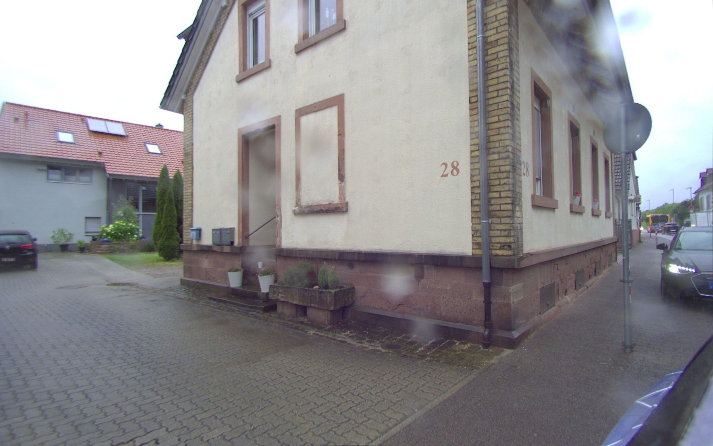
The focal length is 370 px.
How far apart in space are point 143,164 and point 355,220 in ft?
83.1

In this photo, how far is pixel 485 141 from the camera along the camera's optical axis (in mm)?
4769

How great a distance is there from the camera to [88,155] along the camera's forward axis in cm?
2468

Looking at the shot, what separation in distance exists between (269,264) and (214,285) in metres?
1.61

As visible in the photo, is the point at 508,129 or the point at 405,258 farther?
the point at 405,258

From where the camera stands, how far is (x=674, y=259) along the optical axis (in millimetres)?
6950

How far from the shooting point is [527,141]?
5.37 metres

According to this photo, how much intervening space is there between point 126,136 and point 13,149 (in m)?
7.78

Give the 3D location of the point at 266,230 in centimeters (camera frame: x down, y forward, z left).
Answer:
(29, 930, 217)

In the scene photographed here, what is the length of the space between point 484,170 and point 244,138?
19.7ft

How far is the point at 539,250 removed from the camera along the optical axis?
5.43 metres

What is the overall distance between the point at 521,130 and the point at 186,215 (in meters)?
9.00

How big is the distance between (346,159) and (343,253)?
1.60 m

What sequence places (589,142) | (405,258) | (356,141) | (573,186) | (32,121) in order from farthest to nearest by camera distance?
(32,121) > (589,142) > (573,186) > (356,141) > (405,258)

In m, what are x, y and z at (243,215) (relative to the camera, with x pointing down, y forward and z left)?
(-0.09, 8.76, 2.57)

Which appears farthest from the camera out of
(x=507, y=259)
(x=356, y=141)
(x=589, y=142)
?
(x=589, y=142)

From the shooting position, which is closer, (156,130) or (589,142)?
(589,142)

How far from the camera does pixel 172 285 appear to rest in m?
10.5

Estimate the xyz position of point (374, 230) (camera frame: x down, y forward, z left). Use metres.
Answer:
(0.18, 6.17, -0.37)

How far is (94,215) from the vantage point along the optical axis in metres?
24.9

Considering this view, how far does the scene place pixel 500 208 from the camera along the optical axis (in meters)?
4.73

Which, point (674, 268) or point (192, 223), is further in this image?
point (192, 223)

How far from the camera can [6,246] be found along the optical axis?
44.8ft
